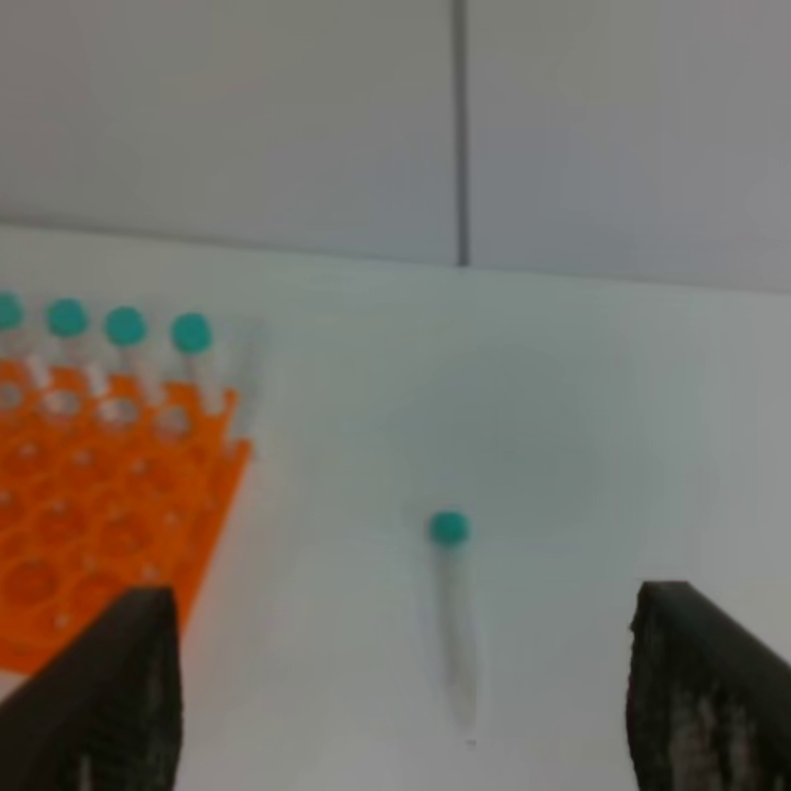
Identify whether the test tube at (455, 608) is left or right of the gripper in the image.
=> Right
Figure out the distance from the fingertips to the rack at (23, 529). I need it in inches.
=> Around 17.0 inches
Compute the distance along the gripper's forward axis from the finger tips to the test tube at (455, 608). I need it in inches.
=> Around 13.7 inches
